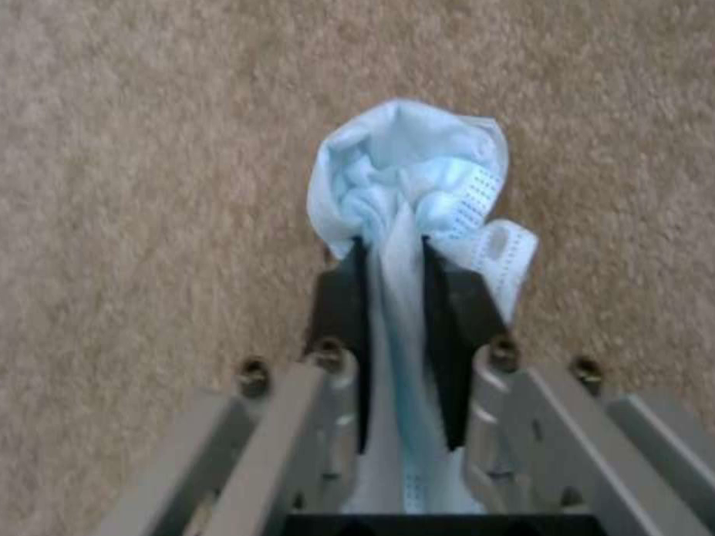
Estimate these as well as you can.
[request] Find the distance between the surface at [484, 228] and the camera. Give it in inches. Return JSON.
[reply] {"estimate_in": 5.1}
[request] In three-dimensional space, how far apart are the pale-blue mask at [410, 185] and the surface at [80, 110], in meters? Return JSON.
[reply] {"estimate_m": 0.134}
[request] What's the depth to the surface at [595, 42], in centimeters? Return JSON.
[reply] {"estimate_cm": 14.6}
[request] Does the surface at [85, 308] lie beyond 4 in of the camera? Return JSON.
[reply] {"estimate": true}
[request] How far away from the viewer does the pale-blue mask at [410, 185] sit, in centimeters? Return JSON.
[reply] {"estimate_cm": 13.3}
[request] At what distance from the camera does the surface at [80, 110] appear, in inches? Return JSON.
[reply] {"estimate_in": 6.0}
